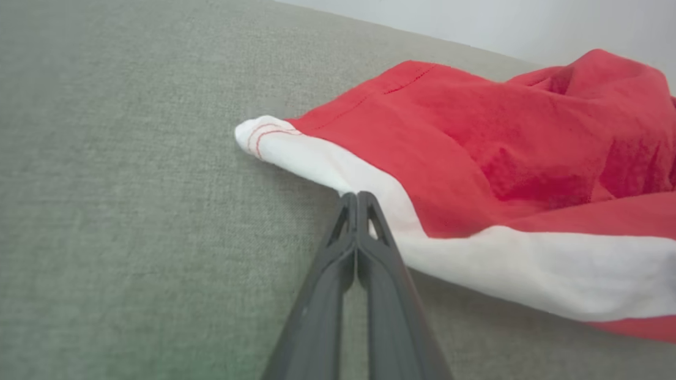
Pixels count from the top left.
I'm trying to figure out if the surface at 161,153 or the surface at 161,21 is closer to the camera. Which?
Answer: The surface at 161,153.
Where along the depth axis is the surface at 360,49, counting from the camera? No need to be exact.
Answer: 27 cm.
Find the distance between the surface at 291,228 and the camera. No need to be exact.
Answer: 13 cm.
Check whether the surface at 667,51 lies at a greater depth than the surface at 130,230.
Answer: Yes.
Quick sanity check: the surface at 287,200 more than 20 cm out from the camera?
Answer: No.
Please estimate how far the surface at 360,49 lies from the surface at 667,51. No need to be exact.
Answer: 86 cm.
